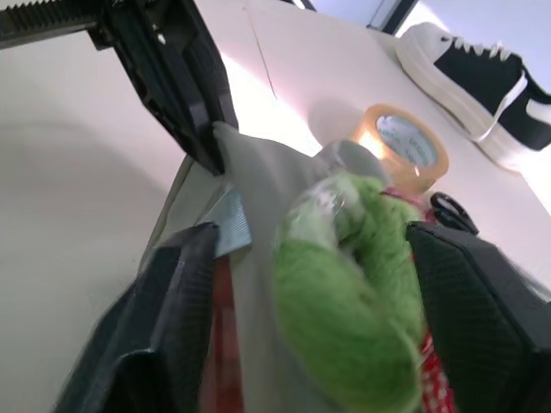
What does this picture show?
It shows a close view from a gripper of a fuzzy green item and grey material, with a roll of tape, a sneaker and a black clamp-like tool on a white surface.
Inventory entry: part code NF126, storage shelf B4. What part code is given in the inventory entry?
The part code is NF126.
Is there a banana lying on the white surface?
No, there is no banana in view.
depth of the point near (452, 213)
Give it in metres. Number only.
0.425
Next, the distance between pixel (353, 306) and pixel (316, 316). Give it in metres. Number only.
0.008
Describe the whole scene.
A fuzzy green item and some grey material are close to the camera, between dark gripper fingers. Behind them on a white surface are a roll of tan tape, a black-and-white sneaker and a black clamp-like tool. Some red and white patterned material also shows beside the green item.
